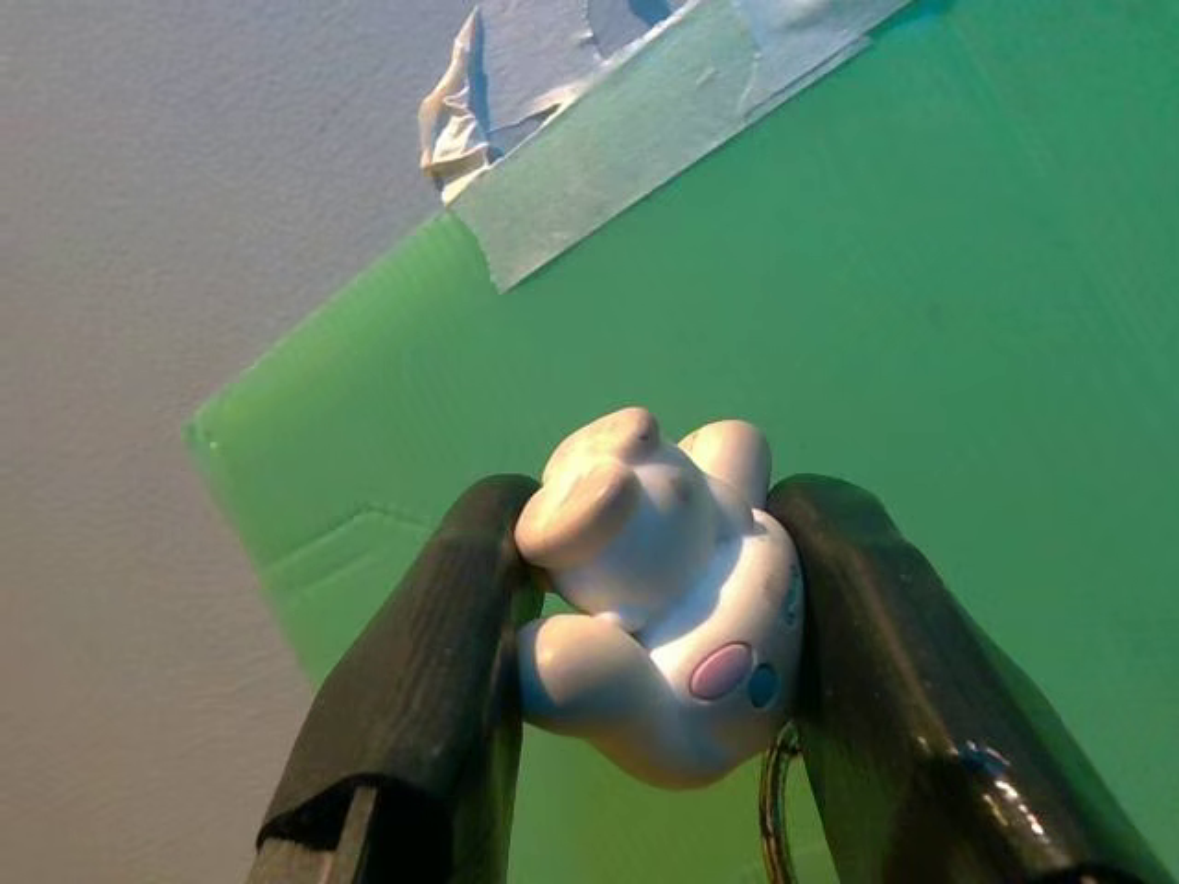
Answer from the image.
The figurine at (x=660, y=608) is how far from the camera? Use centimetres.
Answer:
~7.6 centimetres
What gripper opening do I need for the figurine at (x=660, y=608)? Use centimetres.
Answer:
~2.5 centimetres
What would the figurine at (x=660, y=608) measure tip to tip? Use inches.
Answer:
~1.5 inches
